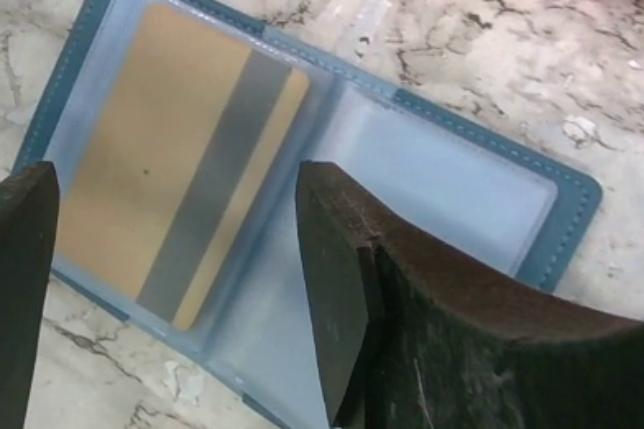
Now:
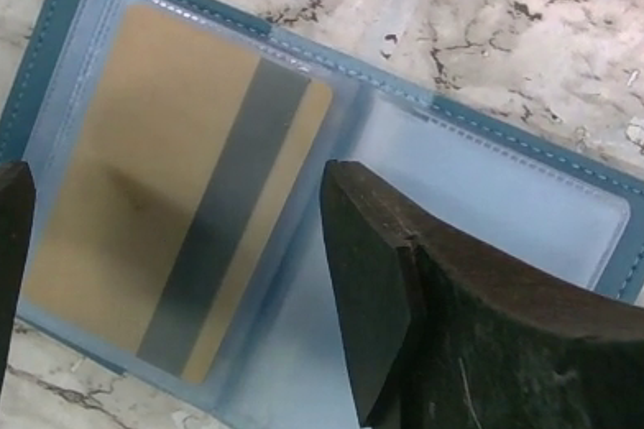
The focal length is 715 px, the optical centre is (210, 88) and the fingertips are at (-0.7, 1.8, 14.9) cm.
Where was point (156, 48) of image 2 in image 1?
[169, 40]
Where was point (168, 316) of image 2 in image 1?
[164, 267]
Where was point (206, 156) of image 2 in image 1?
[203, 130]
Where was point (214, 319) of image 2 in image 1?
[202, 272]
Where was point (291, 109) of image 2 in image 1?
[276, 93]
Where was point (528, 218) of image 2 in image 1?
[475, 197]
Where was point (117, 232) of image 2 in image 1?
[128, 193]
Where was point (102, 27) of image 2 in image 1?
[127, 21]
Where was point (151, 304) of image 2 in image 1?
[151, 257]
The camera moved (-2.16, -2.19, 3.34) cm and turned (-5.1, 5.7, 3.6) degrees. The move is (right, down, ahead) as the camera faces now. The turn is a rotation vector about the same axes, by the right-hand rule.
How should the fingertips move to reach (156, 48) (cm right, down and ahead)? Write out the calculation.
Match in image 1: (169, 40)
Lens distortion: small
Corrected for the turn = (169, 40) rotated by (5.1, -5.7, -3.6) degrees = (91, -20)
Parallax in y = -20 - 48 = -68 px
Pixels from centre = -20 - 88 = -108 px
Depth = (focal length * move down - pixels from centre * move ahead) / parallax = (715 * (-2.19) - (-108) * 3.34) / (-68) = (-1565.85 - (-360.72)) / (-68) = -1205.13 / (-68) = 17.7 cm
Right of the camera = (x - centre x) * depth / focal length = (156 - 210) * 17.7 / 715 = -1.3 cm
Down from the camera = (y - centre y) * depth / focal length = (48 - 88) * 17.7 / 715 = -1.0 cm
Offset = (right, down, depth) - fingertips = (-1.3, -1.0, 17.7) - (-0.7, 1.8, 14.9) = (-0.6, -2.8, 2.8) cm
Between the fingers? no
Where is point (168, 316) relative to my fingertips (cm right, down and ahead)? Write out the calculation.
Match in image 1: (164, 267)
Lens distortion: small
Corrected for the turn = (164, 267) rotated by (5.1, -5.7, -3.6) degrees = (103, 207)
Parallax in y = 207 - 316 = -109 px
Pixels from centre = 207 - 88 = 119 px
Depth = (focal length * move down - pixels from centre * move ahead) / parallax = (715 * (-2.19) - 119 * 3.34) / (-109) = (-1565.85 - 397.46) / (-109) = -1963.31 / (-109) = 18.0 cm
Right of the camera = (x - centre x) * depth / focal length = (168 - 210) * 18.0 / 715 = -1.1 cm
Down from the camera = (y - centre y) * depth / focal length = (316 - 88) * 18.0 / 715 = 5.7 cm
Offset = (right, down, depth) - fingertips = (-1.1, 5.7, 18.0) - (-0.7, 1.8, 14.9) = (-0.4, 3.9, 3.1) cm
Between the fingers? no
